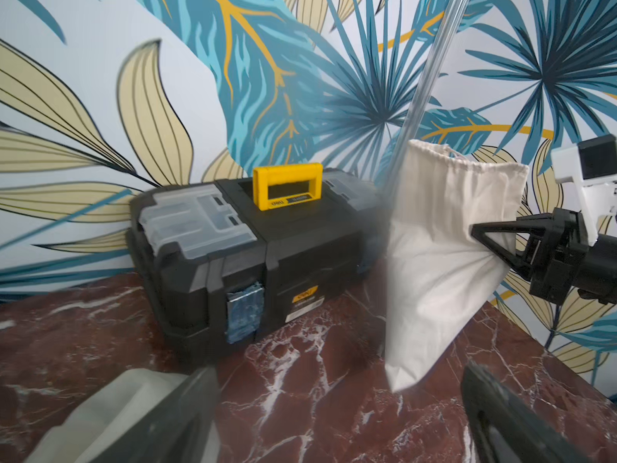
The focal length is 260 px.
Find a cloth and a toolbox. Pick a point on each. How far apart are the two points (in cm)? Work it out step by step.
Cloth: at (445, 273), depth ≈ 32.5 cm
Toolbox: at (239, 266), depth ≈ 30.2 cm
Difference in the image plane ≈ 24.9 cm
Depth difference = 32.5 − 30.2 = 2.3 cm
Straight-line distance = √(difference in the image plane² + depth difference²) = √(24.9² + 2.3²) = 25.0 cm
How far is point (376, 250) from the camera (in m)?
0.51
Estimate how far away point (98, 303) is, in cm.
39.7
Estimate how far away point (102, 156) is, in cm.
35.5
